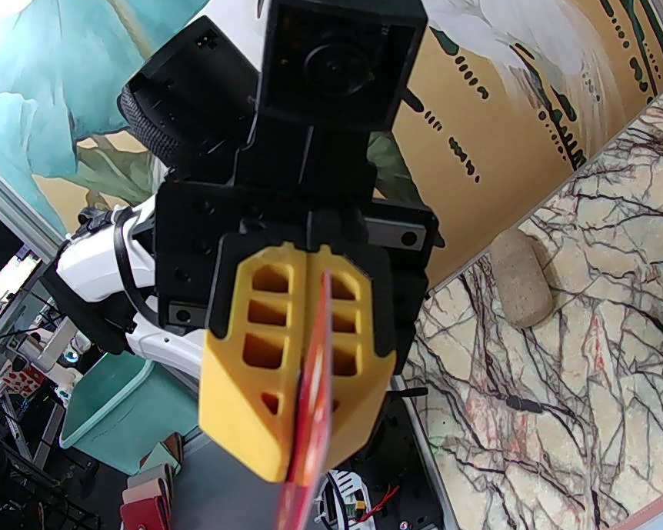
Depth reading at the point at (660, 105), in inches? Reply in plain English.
The distance from the camera to the point at (660, 105) comes out to 24.7 inches.
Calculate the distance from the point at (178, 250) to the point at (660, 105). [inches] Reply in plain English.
Measured point to point, the point at (178, 250) and the point at (660, 105) are 29.8 inches apart.
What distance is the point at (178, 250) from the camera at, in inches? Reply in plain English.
The depth of the point at (178, 250) is 7.0 inches.
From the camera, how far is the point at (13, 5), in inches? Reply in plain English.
The point at (13, 5) appears at a camera distance of 21.0 inches.
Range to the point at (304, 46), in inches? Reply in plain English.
From the lens, the point at (304, 46) is about 5.2 inches away.
